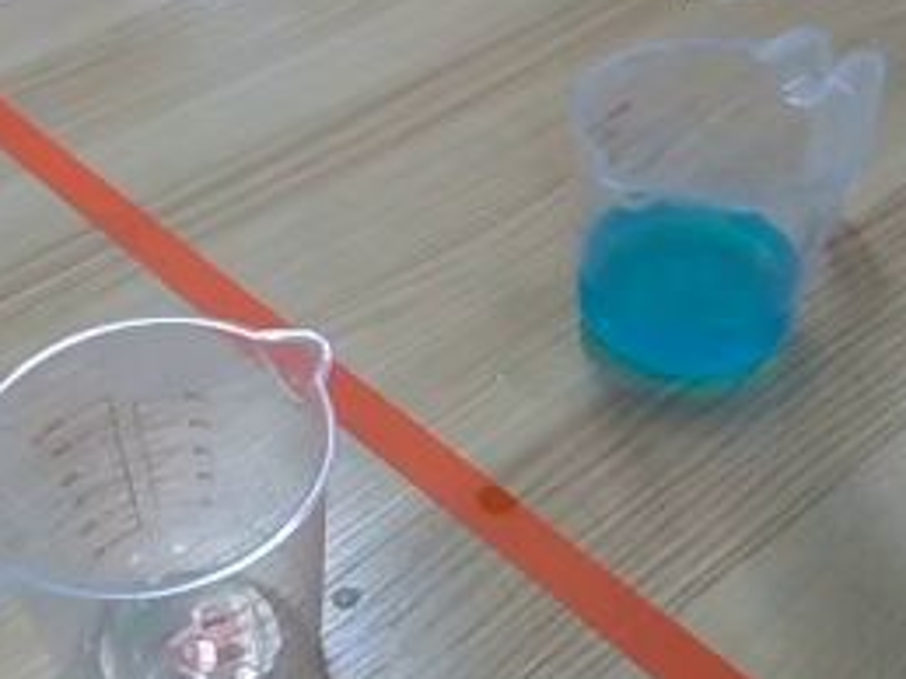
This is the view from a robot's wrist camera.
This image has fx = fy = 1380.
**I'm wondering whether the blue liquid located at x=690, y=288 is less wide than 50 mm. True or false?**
False

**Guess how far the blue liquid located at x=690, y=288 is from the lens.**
About 44.5 cm from the camera.

